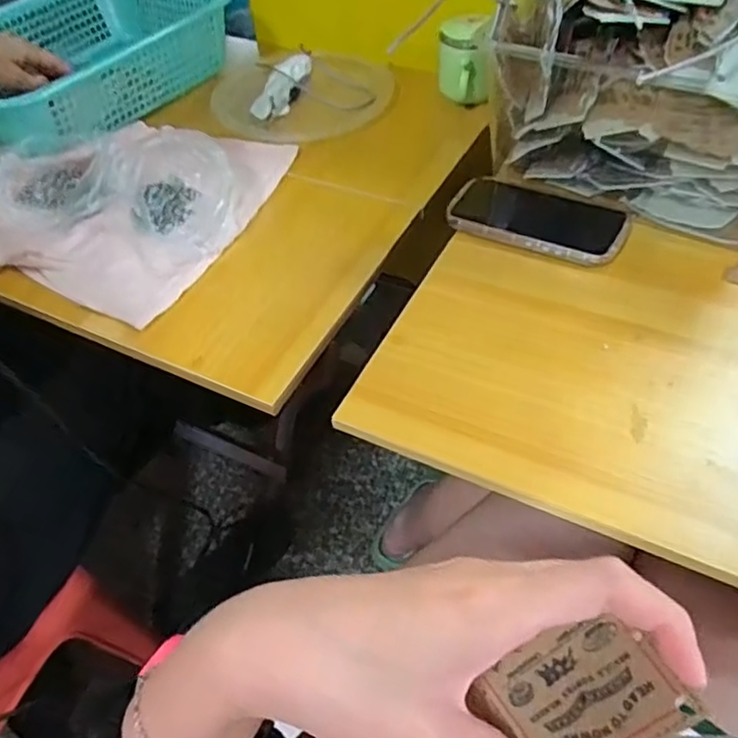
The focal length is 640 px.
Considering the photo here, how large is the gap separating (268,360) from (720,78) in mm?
417

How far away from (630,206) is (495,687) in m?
0.495

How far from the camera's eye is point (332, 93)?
877 mm

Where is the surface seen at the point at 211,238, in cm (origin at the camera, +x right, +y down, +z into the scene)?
(-16.1, -13.3, 65.0)

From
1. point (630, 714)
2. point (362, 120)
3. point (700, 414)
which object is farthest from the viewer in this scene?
point (362, 120)

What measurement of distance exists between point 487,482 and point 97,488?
0.412 metres

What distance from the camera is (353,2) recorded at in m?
0.905

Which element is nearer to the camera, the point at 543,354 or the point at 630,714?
the point at 630,714

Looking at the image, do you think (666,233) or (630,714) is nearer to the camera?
(630,714)

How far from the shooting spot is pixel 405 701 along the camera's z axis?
0.201 metres

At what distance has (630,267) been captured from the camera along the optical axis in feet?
1.805

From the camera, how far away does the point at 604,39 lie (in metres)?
0.563

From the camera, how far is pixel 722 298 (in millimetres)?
522

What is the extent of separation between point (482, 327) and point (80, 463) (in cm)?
42.3

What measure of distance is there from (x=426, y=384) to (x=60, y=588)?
1.379 feet

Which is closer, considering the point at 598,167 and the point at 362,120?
the point at 598,167

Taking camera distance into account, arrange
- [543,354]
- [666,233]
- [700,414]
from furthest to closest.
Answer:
[666,233]
[543,354]
[700,414]

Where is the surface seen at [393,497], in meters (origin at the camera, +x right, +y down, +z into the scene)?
(0.040, 0.212, 1.050)

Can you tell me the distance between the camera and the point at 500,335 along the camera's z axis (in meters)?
0.522

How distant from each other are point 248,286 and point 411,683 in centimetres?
50.0

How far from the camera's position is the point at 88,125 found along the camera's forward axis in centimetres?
77.2

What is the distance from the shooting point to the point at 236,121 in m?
0.832

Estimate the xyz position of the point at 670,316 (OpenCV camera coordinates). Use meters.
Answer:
(0.243, -0.042, 0.514)
